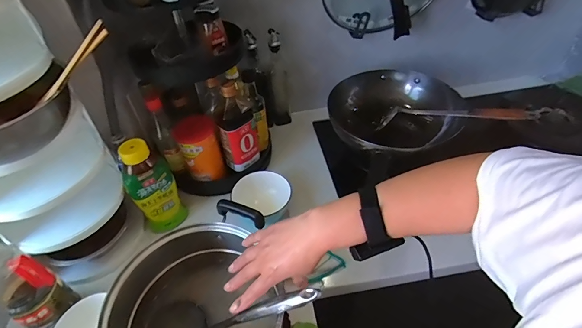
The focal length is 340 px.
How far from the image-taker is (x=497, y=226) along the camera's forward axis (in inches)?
12.53

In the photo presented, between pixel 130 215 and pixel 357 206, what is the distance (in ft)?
1.90

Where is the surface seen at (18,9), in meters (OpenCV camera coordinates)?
(-0.399, -0.226, 0.476)

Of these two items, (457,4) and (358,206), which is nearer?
(358,206)

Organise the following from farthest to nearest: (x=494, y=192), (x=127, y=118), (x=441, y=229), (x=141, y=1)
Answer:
(x=127, y=118)
(x=141, y=1)
(x=441, y=229)
(x=494, y=192)

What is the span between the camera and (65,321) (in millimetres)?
561

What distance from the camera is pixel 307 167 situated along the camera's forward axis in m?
1.04

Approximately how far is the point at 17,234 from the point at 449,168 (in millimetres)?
744

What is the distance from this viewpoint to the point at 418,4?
89.1cm

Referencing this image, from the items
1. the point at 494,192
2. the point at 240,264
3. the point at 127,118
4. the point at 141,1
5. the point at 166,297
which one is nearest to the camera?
the point at 494,192

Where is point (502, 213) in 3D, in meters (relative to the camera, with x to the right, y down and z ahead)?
(0.195, 0.046, 0.317)

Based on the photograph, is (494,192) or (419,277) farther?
(419,277)

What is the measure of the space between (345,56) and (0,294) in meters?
0.94

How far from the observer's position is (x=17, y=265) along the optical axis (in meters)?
0.53

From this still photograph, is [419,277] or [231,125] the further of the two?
[231,125]

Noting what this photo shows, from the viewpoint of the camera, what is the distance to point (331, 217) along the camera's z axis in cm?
41.3

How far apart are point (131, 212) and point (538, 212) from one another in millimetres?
748

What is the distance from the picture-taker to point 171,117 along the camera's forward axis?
774 mm

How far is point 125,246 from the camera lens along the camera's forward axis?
76.1cm

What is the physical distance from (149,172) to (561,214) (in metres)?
0.64

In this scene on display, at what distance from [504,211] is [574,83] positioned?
0.97 m

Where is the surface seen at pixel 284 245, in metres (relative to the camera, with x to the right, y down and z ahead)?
(-0.009, 0.104, 0.436)

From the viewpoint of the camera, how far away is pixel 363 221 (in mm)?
399
